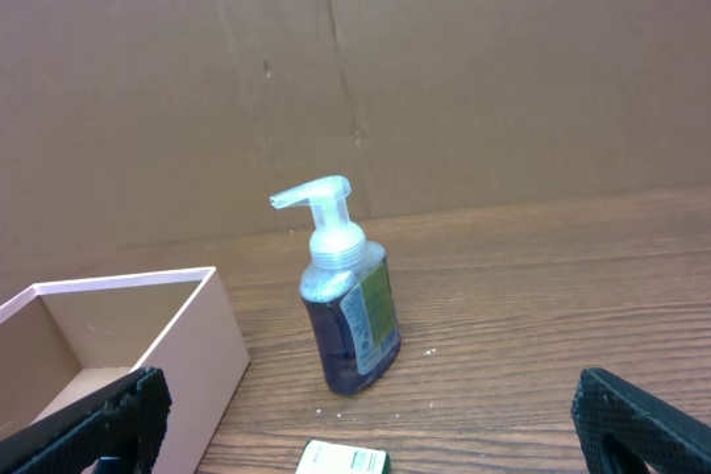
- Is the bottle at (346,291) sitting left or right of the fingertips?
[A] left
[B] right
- [A] left
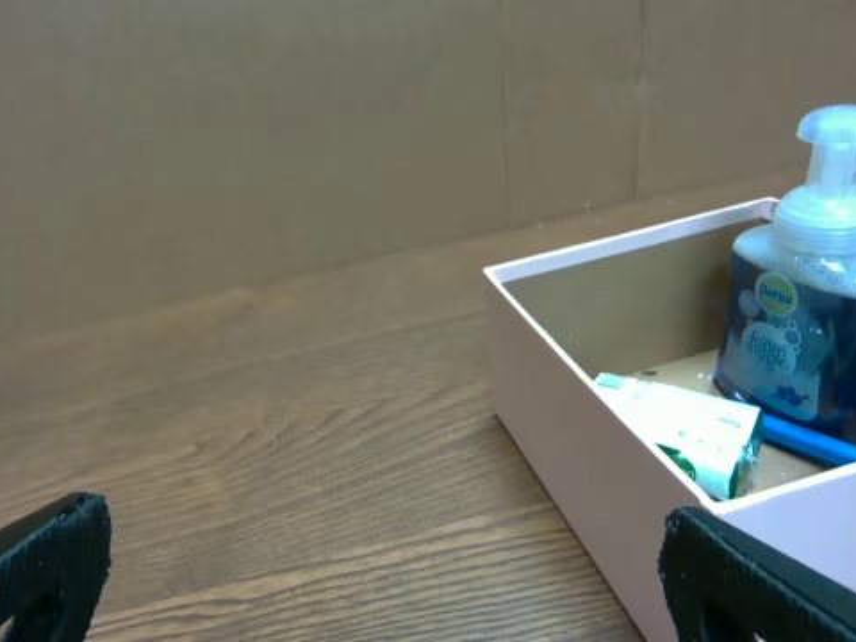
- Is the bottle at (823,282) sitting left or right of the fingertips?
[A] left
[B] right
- [B] right
